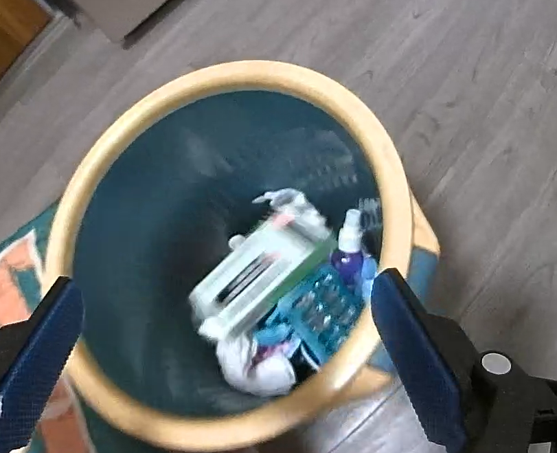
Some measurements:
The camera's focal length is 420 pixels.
(1) Tell me the distance between the camera and the bluish blister pack at column 323, row 307. No need to be exact. Say it as you would aloud.
Solution: thirty-eight centimetres
(2) The pale green medicine box at column 255, row 277 is how far from the camera? No need to be exact. Say it as you would aloud.
Solution: forty centimetres
(3) Which is farther out, point column 330, row 75 or point column 325, row 192?
Solution: point column 330, row 75
(4) Depth-wise, which is further back, point column 253, row 262 or point column 114, row 5?
Solution: point column 114, row 5
(5) From the camera's viewpoint, is point column 466, row 418 closer in than point column 371, row 260?
Solution: yep
(6) Quick one: depth of point column 137, row 209? No need to be exact. Say it as you would aloud.
Solution: thirty-six centimetres
(7) Please determine how far apart the pale green medicine box at column 255, row 277 and the bluish blister pack at column 323, row 307 are. No need to be exact. Say it as you would aloud.
Solution: seven centimetres
